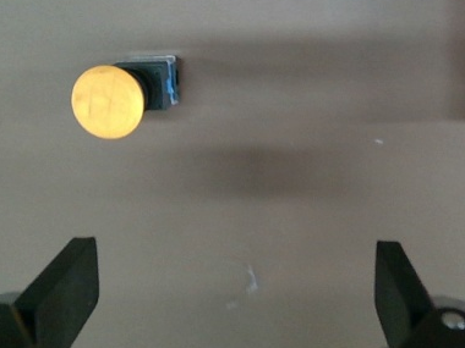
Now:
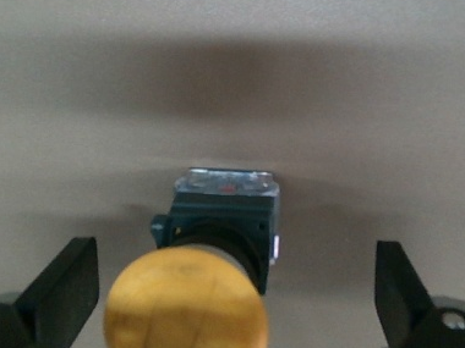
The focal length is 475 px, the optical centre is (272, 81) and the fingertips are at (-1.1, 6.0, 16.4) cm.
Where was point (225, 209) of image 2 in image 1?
[139, 65]
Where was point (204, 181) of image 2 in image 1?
[135, 60]
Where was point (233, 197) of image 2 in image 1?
[146, 62]
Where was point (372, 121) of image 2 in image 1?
[228, 22]
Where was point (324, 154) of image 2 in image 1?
[204, 42]
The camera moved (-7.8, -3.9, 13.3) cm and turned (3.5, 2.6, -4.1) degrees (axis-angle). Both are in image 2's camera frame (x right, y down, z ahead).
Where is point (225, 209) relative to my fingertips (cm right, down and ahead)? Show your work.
In image 1: (139, 65)
Lens distortion: small
With the camera's turn undone = (139, 65) rotated by (-3.5, -2.6, 4.1) degrees = (116, 84)
Disparity in y = 84 - 209 = -125 px
Pixels from centre = 84 - 81 = 3 px
Depth = (focal length × move down - pixels from centre × move ahead) / disparity = (475 × (-3.9) - 3 × 13.3) / (-125) = (-1852.5 - 39.9) / (-125) = -1892.4 / (-125) = 15.1 cm
Right of the camera = (x - centre x) × depth / focal length = (225 - 272) × 15.1 / 475 = -1.5 cm
Down from the camera = (y - centre y) × depth / focal length = (209 - 81) × 15.1 / 475 = 4.1 cm
From the fingertips = (right, down, depth) - fingertips = (-1.5, 4.1, 15.1) - (-1.1, 6.0, 16.4) = (-0.4, -1.9, -1.3) cm
Between the fingers? no
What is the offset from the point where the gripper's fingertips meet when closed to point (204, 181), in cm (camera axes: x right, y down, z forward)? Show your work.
In image 1: (135, 60)
Lens distortion: small
With the camera's turn undone = (135, 60) rotated by (-3.5, -2.6, 4.1) degrees = (112, 78)
Disparity in y = 78 - 181 = -103 px
Pixels from centre = 78 - 81 = -3 px
Depth = (focal length × move down - pixels from centre × move ahead) / disparity = (475 × (-3.9) - (-3) × 13.3) / (-103) = (-1852.5 - (-39.9)) / (-103) = -1812.6 / (-103) = 17.6 cm
Right of the camera = (x - centre x) × depth / focal length = (204 - 272) × 17.6 / 475 = -2.5 cm
Down from the camera = (y - centre y) × depth / focal length = (181 - 81) × 17.6 / 475 = 3.7 cm
From the fingertips = (right, down, depth) - fingertips = (-2.5, 3.7, 17.6) - (-1.1, 6.0, 16.4) = (-1.4, -2.3, 1.2) cm
Between the fingers? no
